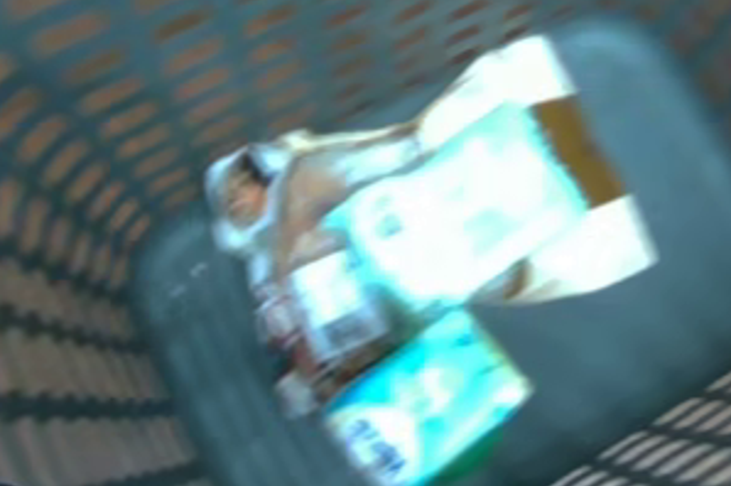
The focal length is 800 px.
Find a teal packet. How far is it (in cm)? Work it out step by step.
Position in the image: (420, 411)
Endpoints: (356, 466), (504, 354)
Size in the image = √((504 − 356)² + (466 − 354)²) = 186 px
Physical size ≈ 7.8 cm
Distance from the camera = focal length × physical size ÷ size in the image = 800 × 7.8 ÷ 186 = 33.5 cm
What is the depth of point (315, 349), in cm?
42.3
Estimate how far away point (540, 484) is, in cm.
43.1
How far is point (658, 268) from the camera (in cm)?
47.5
